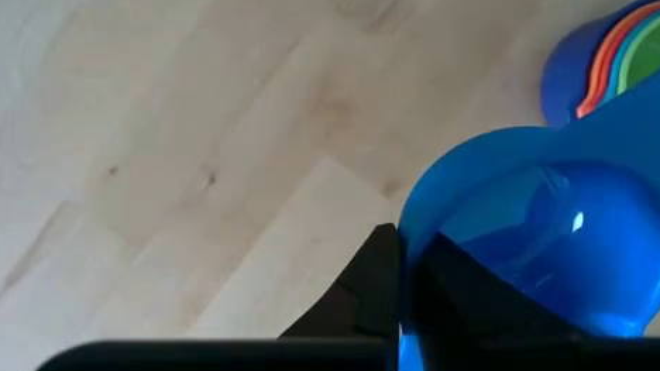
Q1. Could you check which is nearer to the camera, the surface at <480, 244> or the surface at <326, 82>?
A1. the surface at <480, 244>

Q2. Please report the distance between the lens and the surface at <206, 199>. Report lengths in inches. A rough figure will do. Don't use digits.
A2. ten inches

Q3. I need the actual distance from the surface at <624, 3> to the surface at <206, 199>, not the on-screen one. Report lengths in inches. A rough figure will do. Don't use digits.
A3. eleven inches

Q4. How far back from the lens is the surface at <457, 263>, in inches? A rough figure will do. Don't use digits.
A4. three inches

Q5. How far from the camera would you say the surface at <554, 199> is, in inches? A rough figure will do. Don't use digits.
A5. four inches

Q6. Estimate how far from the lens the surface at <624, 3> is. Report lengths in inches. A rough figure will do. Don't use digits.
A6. ten inches

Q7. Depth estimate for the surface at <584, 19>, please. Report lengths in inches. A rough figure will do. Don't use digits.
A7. ten inches

